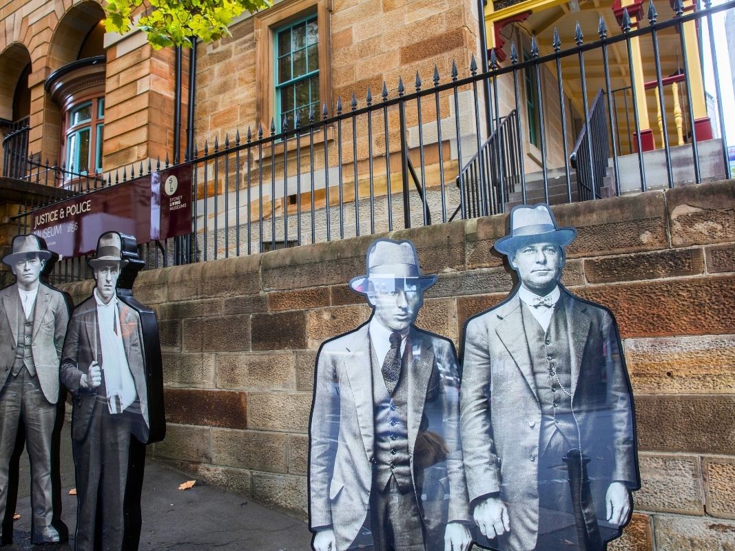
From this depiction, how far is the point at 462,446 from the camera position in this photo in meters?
3.38

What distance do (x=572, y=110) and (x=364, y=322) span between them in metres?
11.2

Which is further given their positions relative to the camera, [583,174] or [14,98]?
[14,98]

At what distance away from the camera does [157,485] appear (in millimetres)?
4843

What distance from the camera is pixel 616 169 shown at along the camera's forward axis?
139 inches

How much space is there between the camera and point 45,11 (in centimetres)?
1315

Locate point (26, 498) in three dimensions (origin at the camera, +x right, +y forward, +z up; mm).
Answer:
(-2869, 4709, -1875)

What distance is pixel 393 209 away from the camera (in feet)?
24.1

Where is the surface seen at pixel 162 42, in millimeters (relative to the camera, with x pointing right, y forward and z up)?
(-2581, 7032, 2931)

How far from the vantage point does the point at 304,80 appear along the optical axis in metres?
9.24

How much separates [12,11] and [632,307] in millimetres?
16497

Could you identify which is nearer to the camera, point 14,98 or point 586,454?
point 586,454

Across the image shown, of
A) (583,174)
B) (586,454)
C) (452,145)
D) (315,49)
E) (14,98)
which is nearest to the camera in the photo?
(586,454)

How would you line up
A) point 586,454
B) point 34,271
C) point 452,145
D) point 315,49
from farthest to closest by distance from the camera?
point 315,49
point 452,145
point 34,271
point 586,454

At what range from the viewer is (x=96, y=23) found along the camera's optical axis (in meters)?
13.1

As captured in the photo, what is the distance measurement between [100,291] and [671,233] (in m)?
3.77

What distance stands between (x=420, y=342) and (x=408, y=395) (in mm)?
346

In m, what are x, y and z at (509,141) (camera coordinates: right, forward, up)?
(1.68, 6.62, 1.59)

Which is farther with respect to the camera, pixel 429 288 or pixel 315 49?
pixel 315 49

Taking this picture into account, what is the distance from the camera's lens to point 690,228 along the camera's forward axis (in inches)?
123

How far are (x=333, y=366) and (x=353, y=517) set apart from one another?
95 cm

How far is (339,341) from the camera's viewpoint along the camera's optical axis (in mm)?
3809

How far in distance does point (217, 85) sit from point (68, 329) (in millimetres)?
7080
